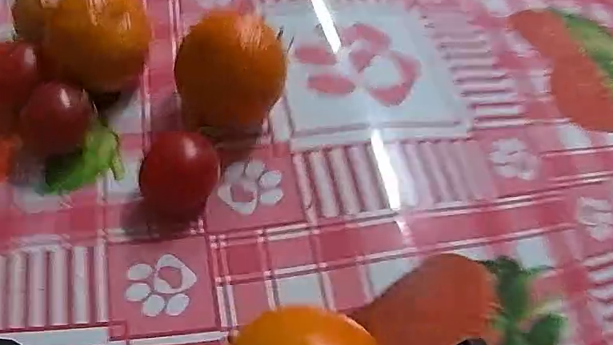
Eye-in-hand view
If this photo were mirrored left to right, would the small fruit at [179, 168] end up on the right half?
Yes
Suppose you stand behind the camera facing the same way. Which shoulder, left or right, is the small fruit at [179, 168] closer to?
Left
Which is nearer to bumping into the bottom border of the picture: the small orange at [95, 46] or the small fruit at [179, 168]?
The small fruit
